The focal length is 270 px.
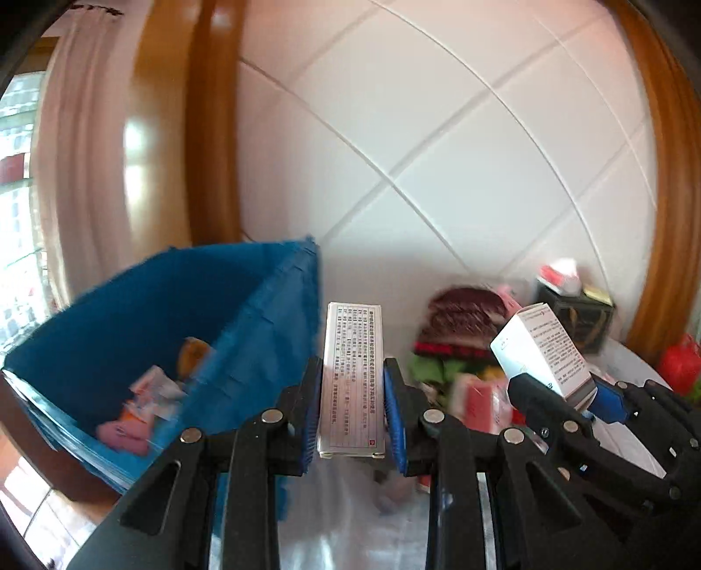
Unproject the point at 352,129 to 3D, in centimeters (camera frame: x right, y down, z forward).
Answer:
(0.4, -44.8, 62.5)

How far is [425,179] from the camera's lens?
653 millimetres

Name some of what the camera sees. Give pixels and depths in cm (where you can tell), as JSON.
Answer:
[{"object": "white tiled wall", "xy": [438, 154], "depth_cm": 61.9}, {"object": "slim white box", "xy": [353, 377], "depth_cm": 11.0}, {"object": "blue container", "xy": [246, 333]}]

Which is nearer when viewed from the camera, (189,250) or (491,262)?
(189,250)

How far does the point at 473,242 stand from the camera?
0.70 meters

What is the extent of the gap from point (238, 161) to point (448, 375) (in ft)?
2.55

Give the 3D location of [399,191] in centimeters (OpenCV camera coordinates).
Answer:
(13.2, -28.0, 67.8)

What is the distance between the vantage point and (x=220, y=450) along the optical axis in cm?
6.6

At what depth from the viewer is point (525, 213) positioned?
2.079 feet

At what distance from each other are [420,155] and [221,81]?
600mm

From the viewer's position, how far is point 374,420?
10.1 centimetres

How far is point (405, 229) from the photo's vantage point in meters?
0.72

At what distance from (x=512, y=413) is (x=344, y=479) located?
0.30 meters

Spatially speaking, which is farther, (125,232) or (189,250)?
(125,232)

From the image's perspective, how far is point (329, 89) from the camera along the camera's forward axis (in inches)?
22.94

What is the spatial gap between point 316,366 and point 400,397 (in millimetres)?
38

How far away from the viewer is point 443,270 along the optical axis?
0.74 meters

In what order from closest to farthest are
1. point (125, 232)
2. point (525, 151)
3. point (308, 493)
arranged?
point (308, 493), point (525, 151), point (125, 232)
